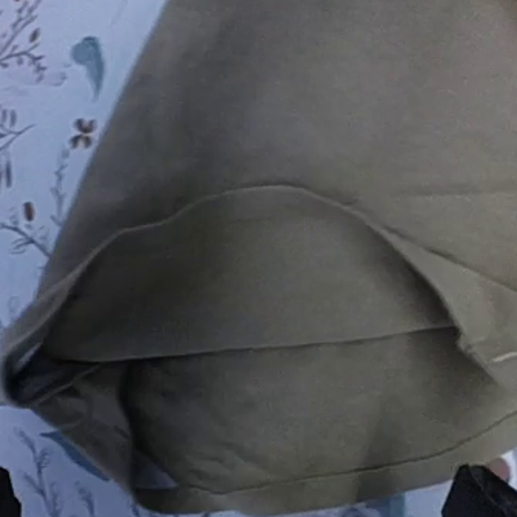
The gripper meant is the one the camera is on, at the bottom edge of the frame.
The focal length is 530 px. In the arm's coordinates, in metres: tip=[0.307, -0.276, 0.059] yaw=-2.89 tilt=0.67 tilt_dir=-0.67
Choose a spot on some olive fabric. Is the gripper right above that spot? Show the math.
Olive fabric: pixel (363, 247)
Where the gripper would land: (312, 431)
Gap right in the picture ≈ 0.015 m
Gap up in the picture ≈ 0.051 m
Picture right, in the arm's axes = (cos(yaw), sin(yaw)) = (cos(-2.89), sin(-2.89)) = (-0.969, -0.249)
Picture up, in the arm's axes = (-sin(yaw), cos(yaw)) = (0.249, -0.969)
Move = gap right × picture right + gap up × picture up = 0.015 × (-0.969, -0.249) + 0.051 × (0.249, -0.969) = (-0.002, -0.053) m
New position = tip + move = (0.307, -0.276) + (-0.002, -0.053) = (0.305, -0.329) m
Distance to move = √((-0.002)² + (-0.053)²) = 0.053 m
Lined up (within 0.02 m)? 0.053 ≥ 0.02, so no
